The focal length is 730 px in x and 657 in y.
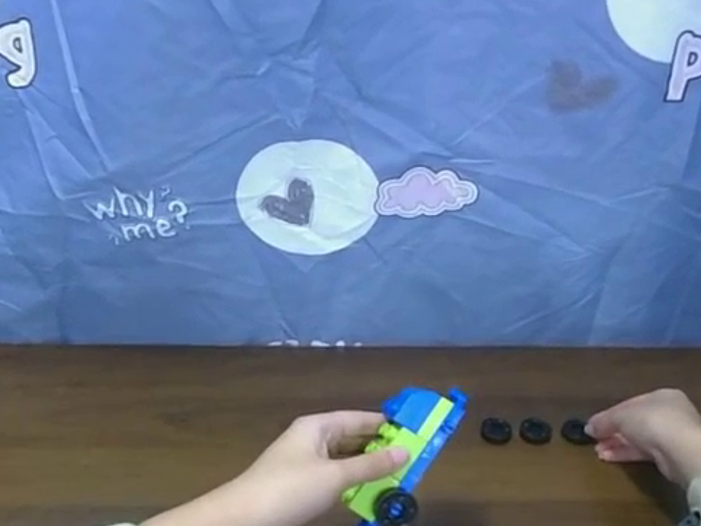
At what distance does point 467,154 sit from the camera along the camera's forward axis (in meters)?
0.632

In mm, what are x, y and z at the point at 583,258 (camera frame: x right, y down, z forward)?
(224, -5, 691)

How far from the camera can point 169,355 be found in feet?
2.503

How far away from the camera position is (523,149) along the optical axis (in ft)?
2.025

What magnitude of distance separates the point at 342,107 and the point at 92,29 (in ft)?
0.649

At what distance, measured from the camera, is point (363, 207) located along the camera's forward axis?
652 mm

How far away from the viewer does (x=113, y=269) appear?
68.3 centimetres

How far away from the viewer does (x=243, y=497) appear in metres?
0.404

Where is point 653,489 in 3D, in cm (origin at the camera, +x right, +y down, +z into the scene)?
(24.8, 20.5, 59.9)

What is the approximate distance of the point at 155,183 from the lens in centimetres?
61.9

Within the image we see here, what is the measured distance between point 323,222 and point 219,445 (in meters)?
0.236

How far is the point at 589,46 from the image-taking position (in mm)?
550

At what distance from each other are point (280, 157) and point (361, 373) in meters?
0.270

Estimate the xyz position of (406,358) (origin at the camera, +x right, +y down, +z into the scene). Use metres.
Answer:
(0.060, 0.111, 0.771)

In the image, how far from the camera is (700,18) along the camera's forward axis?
53.8cm
